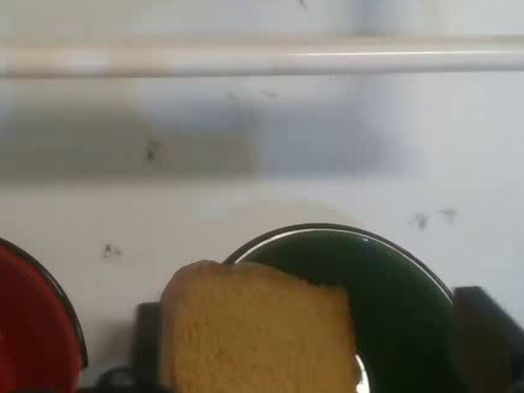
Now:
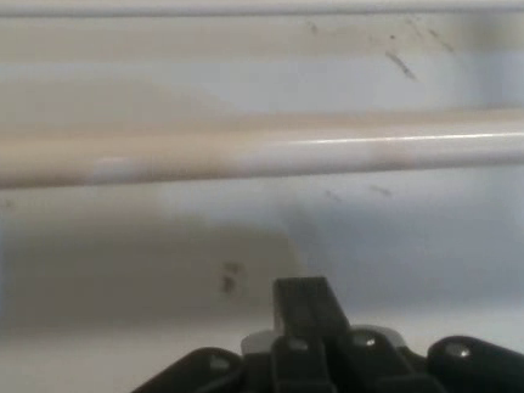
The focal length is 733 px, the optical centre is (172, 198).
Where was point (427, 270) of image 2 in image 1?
[294, 151]
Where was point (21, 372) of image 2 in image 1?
[2, 208]
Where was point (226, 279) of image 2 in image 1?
[149, 151]
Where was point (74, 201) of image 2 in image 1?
[43, 93]
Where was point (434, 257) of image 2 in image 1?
[301, 142]
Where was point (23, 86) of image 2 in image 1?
[7, 5]
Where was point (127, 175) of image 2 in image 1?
[62, 73]
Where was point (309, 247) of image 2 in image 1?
[211, 132]
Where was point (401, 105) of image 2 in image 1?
[295, 28]
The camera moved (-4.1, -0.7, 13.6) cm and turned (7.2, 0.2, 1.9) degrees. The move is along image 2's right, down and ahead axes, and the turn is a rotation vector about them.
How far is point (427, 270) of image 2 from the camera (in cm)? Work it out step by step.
In image 1: (294, 151)
Lens distortion: small
With the camera's turn undone = (294, 151) rotated by (-7.2, -0.2, -1.9) degrees = (291, 239)
Shift in x = 291 − 427 = -136 px
Pixels from centre = 291 − 172 = 119 px
Depth = (focal length × move right − pixels from centre × move ahead) / shift = (733 × (-4.1) − 119 × 13.6) / (-136) = (-3005.3 − 1618.4) / (-136) = -4623.7 / (-136) = 34.0 cm
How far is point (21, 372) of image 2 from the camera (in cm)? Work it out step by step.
In image 1: (2, 208)
Lens distortion: small
With the camera's turn undone = (2, 208) rotated by (-7.2, -0.2, -1.9) degrees = (0, 307)
Shift in y = 307 − 372 = -65 px
Pixels from centre = 307 − 198 = 109 px
Depth = (focal length × move down − pixels from centre × move ahead) / shift = (733 × (-0.7) − 109 × 13.6) / (-65) = (-513.1 − 1482.4) / (-65) = -1995.5 / (-65) = 30.7 cm
